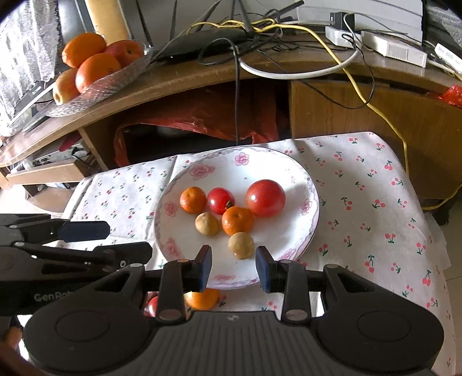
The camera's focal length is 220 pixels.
If the robot picked up the cherry-print cloth at (372, 230), which horizontal direction would it need to carry it to reach the white flowered plate at (233, 169)?
Answer: left
Which side of the image would the tomato at (265, 197) move toward on its way to the cherry-print cloth at (372, 230), the left or the right?
Answer: right
Is the tomato at (265, 197) more than 20 millimetres wide?
Answer: yes
in this photo, which way does the orange at (236, 219) have to slide to end up at the cherry-print cloth at (372, 230): right or left?
Answer: right
Take the cherry-print cloth at (372, 230) as the reference point: in the frame, is the white flowered plate at (233, 169) up or down from it?
Answer: up
